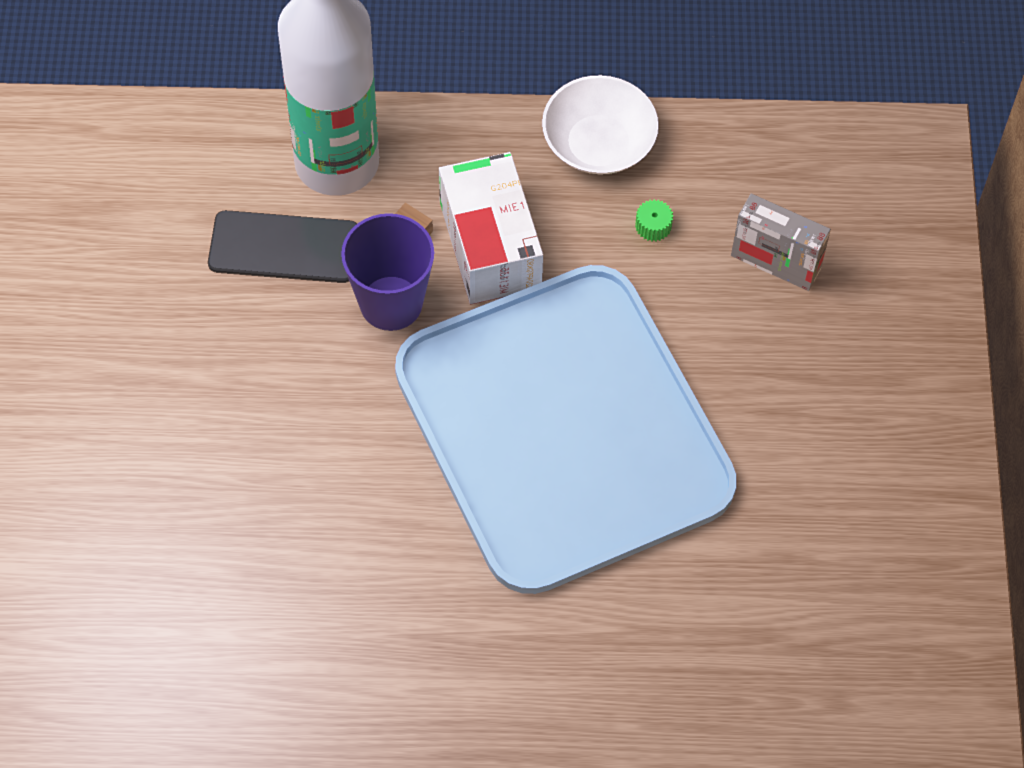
Determine whether the bowl at (600,124) is positioned at a distance of less than 1.6 m from the camera. Return a boolean.
=> False
Determine whether the box at (780,242) is positioned at a distance of less than 5 m from the camera. Return a boolean.
=> True
Determine whether the phone at (279,246) is positioned at a distance of less than 4 m from the camera. Return a boolean.
=> True
Determine whether the gear at (654,220) is positioned at a distance of less than 6 m from the camera. Return a boolean.
=> True
Determine whether the spot at pixel (419,361) is positioned at a distance of less than 1 m from the camera. Return a boolean.
=> False
Determine whether the spot at pixel (770,49) is positioned at a distance of less than 2 m from the camera. Return a boolean.
=> False
How much distance separates the camera from the spot at pixel (134,216)? Measure in m.
=> Approx. 2.44 m
